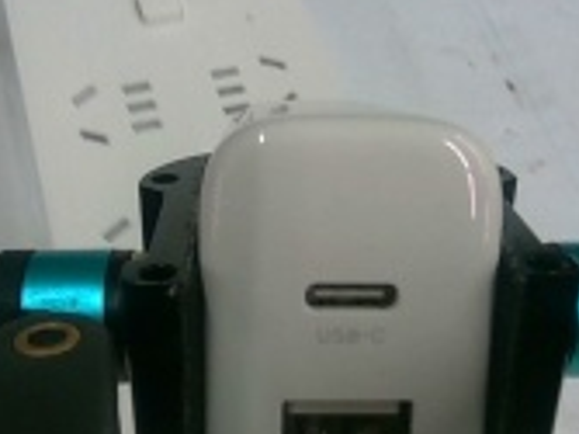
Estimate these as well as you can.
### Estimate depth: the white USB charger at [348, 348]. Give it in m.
0.088 m

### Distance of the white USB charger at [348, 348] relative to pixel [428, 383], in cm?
1.0 cm

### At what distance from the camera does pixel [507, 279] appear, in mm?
87 mm

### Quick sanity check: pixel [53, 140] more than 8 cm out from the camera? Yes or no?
Yes

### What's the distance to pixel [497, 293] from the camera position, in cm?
8.9 cm

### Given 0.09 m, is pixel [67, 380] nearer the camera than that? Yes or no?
Yes

